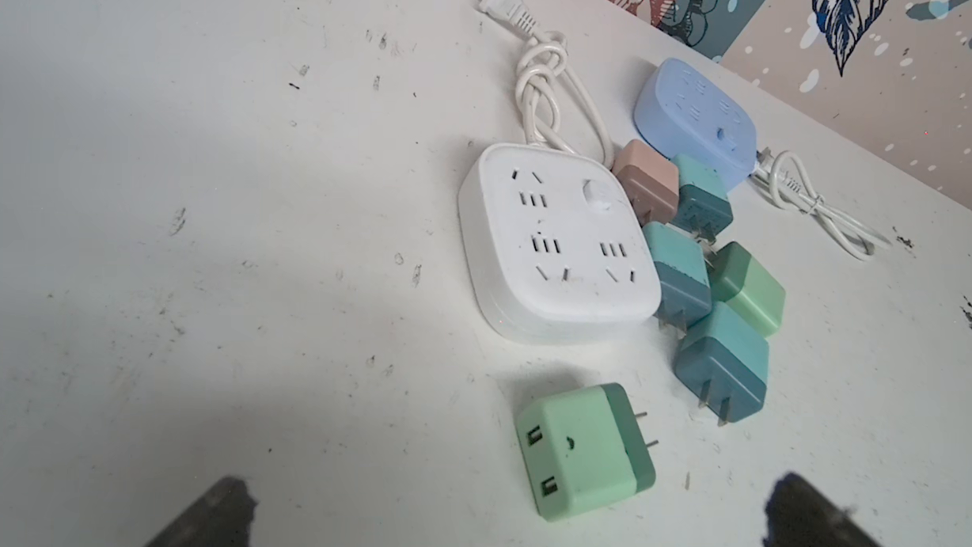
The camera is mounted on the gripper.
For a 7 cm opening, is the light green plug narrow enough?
yes
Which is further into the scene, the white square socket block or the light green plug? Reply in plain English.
Given the white square socket block and the light green plug, the farther one from the lens is the white square socket block.
